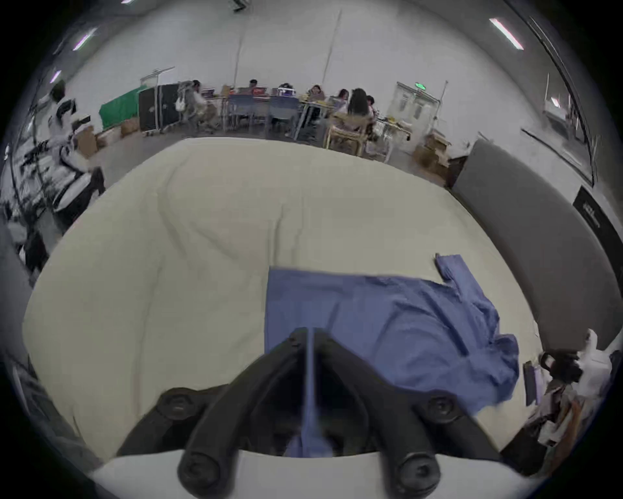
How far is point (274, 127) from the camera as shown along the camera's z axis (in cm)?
369.6

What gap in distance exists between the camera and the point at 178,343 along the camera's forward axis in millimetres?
218

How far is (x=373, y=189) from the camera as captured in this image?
0.73 meters

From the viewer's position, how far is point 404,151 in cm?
525.3

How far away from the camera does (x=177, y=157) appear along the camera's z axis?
68.0 centimetres

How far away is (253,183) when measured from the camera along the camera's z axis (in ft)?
1.90

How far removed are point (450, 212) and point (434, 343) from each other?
0.81m

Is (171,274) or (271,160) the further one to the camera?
(271,160)

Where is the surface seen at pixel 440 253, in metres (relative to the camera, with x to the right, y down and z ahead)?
(0.424, 0.009, 0.517)

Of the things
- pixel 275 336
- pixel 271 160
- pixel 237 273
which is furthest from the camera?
pixel 271 160

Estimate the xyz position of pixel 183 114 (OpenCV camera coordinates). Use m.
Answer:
(-2.391, -2.522, 2.257)

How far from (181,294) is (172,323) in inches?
2.30

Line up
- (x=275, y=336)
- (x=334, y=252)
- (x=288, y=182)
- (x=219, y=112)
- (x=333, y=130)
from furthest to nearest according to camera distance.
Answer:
(x=219, y=112), (x=333, y=130), (x=288, y=182), (x=334, y=252), (x=275, y=336)

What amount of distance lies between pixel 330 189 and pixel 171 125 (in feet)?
18.67

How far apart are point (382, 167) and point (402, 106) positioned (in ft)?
18.27

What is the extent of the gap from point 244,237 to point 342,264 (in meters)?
0.23

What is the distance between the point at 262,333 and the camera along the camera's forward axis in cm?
26.8

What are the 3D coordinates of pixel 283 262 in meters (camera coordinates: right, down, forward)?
(-0.059, 0.026, 0.373)

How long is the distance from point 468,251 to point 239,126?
4.68 m

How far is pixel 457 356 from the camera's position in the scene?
265mm

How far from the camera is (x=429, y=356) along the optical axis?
26.8cm

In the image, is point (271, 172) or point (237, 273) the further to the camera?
point (271, 172)

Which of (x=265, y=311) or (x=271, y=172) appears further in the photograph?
(x=271, y=172)
